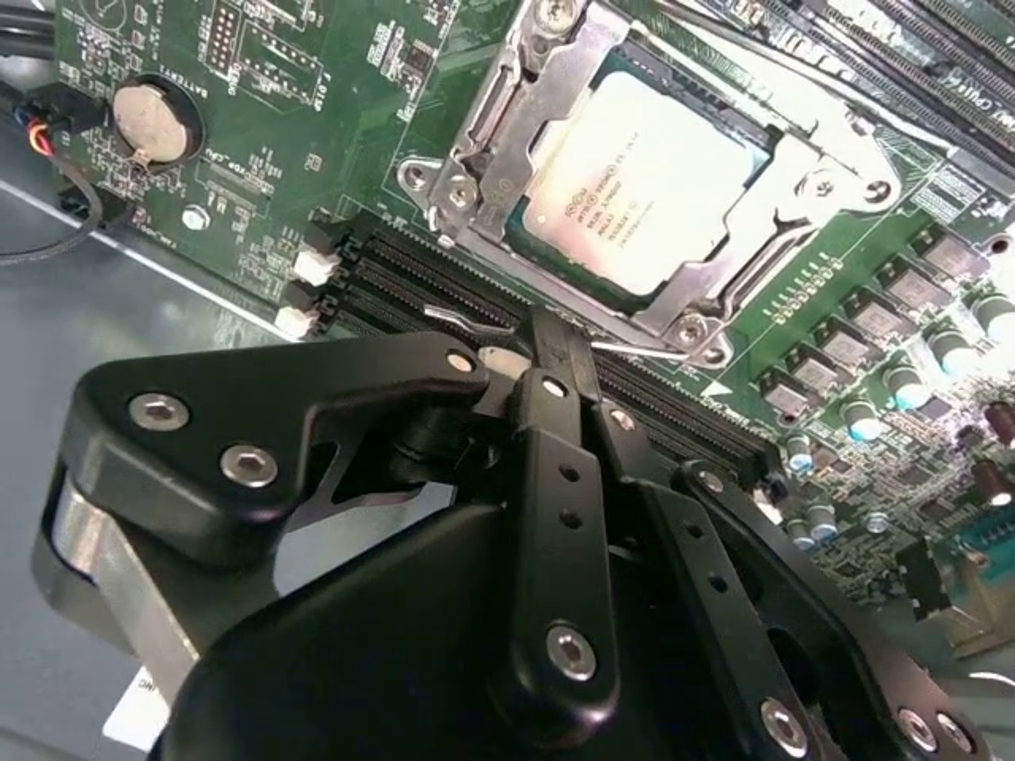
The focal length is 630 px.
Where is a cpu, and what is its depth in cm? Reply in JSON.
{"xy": [649, 181], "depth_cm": 14.3}
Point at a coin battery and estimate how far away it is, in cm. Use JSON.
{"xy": [151, 119], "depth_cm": 16.0}
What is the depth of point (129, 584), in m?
0.07
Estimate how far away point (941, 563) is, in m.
0.20
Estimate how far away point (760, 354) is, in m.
0.17
